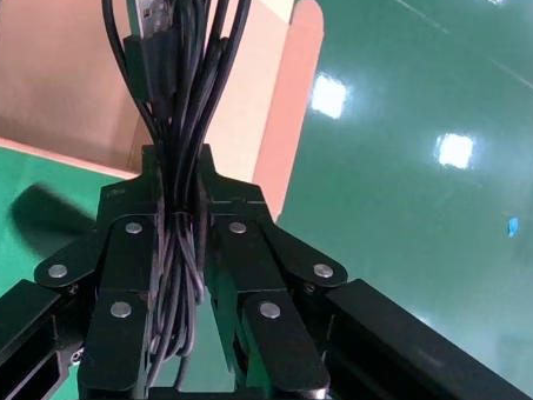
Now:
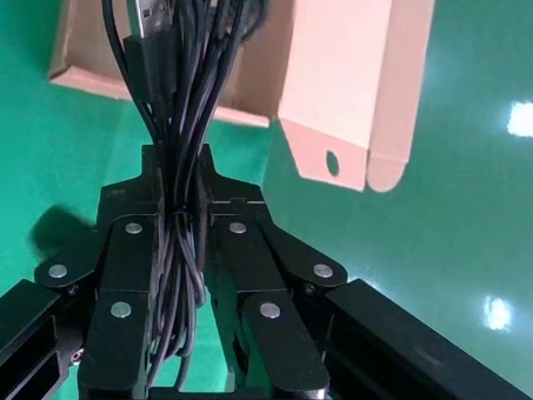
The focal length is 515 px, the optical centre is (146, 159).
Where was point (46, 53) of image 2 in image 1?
out of view
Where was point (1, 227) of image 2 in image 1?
out of view
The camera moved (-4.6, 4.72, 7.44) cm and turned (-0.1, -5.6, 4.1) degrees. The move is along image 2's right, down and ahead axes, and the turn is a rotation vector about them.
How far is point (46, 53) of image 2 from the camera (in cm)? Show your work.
Match in image 1: out of view, so can't triangulate
Depth ≈ 39.5 cm
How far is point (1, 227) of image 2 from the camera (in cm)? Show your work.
Match in image 1: out of view, so can't triangulate
Depth ≈ 38.7 cm
